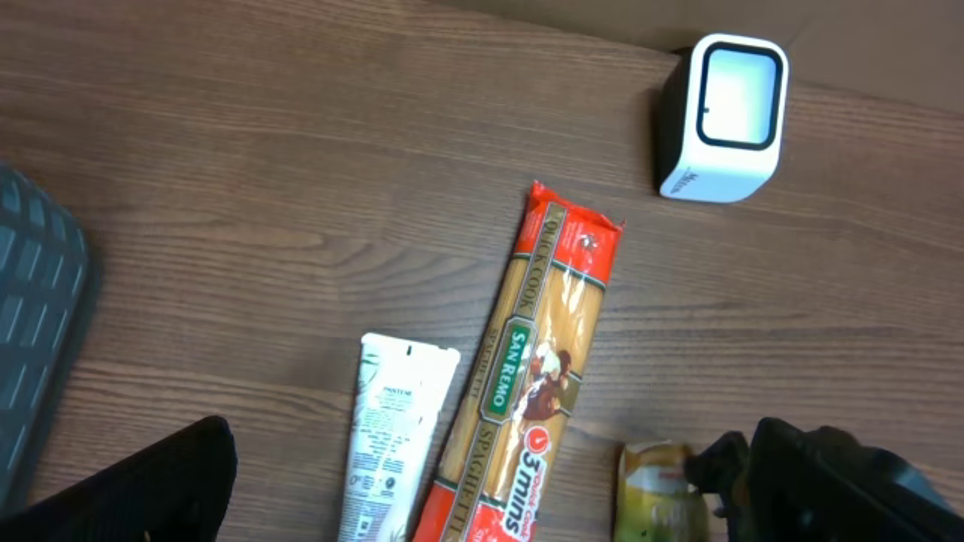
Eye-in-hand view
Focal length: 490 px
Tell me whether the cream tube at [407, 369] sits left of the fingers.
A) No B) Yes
B
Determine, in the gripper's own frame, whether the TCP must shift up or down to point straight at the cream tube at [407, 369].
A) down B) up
A
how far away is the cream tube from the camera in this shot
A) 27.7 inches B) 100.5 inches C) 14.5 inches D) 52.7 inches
C
